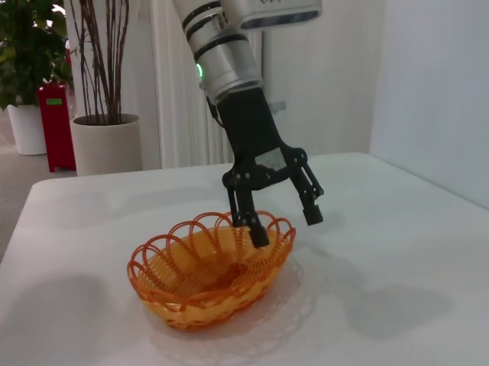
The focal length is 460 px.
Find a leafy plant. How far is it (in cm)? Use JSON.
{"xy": [27, 69], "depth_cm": 298.7}
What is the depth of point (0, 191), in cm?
268.6
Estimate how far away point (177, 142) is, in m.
1.758
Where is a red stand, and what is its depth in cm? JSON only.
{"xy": [57, 123], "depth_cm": 300.8}
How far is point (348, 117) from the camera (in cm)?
118.1
